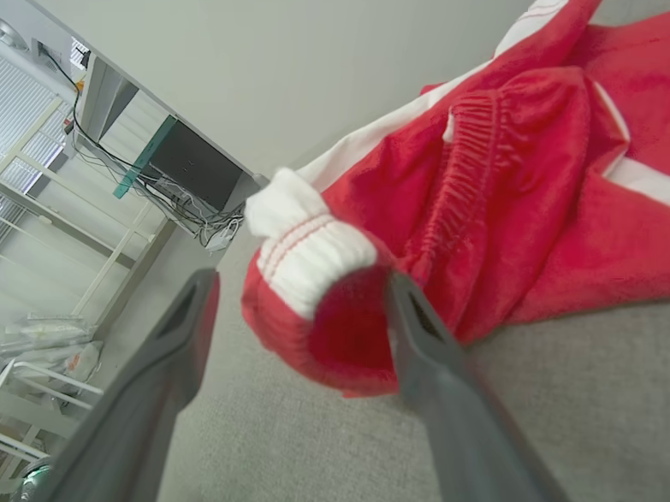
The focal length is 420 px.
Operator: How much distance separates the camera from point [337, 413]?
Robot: 8.7 in
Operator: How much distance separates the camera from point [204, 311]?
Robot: 3.6 in
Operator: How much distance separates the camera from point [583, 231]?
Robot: 6.4 in
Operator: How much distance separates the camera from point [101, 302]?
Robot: 106.7 in
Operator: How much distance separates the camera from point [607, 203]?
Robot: 6.2 in
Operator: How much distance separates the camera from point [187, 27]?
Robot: 32.3 in
